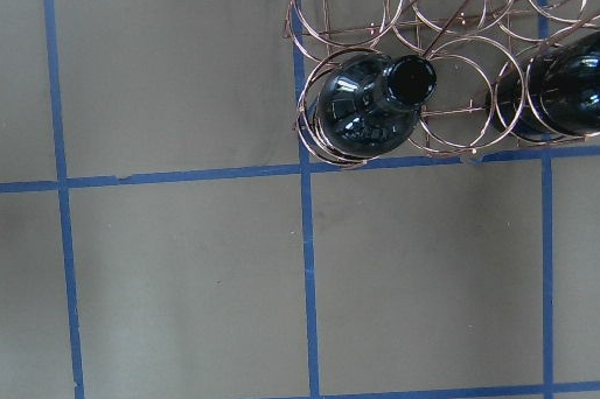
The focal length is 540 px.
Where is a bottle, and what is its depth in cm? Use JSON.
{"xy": [367, 106], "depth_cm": 34.6}
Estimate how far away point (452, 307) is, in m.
0.548
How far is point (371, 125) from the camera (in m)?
0.358
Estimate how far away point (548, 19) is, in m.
0.520
